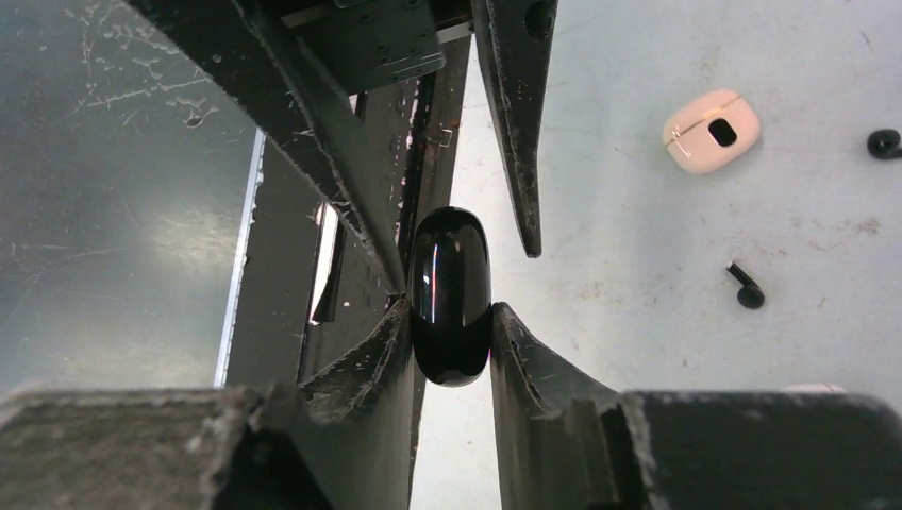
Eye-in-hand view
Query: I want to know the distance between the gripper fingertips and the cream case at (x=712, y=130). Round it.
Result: 23 cm
